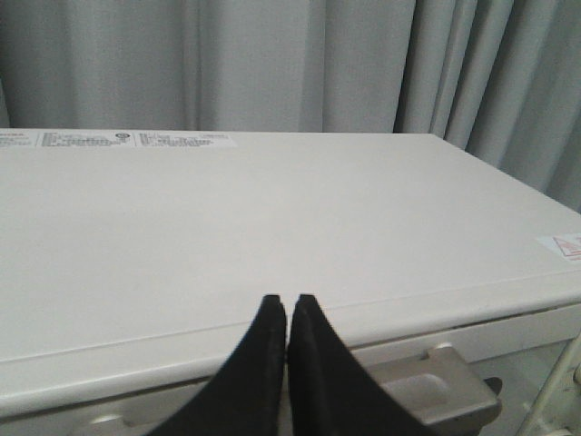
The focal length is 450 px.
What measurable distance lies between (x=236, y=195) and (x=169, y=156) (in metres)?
0.058

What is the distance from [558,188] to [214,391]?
749 millimetres

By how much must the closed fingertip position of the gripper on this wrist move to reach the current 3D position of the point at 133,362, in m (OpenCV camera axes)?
(-0.043, 0.012, 0.009)

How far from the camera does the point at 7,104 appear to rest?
0.359 m

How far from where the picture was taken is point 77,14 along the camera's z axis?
1.121 ft

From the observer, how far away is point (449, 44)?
481 mm

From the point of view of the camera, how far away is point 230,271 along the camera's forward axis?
0.170 meters

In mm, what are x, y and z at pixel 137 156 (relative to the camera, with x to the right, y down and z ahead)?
(-87, -24, 253)

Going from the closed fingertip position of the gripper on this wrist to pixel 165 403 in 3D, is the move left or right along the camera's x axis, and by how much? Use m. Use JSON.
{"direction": "left", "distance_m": 0.036}

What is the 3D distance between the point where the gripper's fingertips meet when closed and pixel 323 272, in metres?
0.063

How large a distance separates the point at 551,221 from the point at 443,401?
15.5cm

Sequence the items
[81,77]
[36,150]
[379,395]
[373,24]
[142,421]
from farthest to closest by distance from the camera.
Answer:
[373,24] > [81,77] > [36,150] > [142,421] > [379,395]

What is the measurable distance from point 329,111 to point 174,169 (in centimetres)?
25.3

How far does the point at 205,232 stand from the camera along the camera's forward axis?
192mm

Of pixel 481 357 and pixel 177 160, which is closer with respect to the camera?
pixel 481 357

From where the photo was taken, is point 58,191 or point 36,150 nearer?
point 58,191

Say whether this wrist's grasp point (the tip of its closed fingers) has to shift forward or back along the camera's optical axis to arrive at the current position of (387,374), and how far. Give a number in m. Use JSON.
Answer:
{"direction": "forward", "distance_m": 0.037}

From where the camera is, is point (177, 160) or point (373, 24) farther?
point (373, 24)

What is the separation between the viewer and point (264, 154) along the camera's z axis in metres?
0.286

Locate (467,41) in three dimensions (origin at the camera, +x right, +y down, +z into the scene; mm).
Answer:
(192, -173, 493)

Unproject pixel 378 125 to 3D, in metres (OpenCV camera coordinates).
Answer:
(0.097, -0.082, 0.498)

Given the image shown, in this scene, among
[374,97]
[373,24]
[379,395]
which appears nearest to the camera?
[379,395]

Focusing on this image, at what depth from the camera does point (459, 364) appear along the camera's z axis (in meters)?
0.164

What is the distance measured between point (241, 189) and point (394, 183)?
0.324 feet

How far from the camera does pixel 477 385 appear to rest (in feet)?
0.516

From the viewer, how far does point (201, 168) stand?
0.252 m
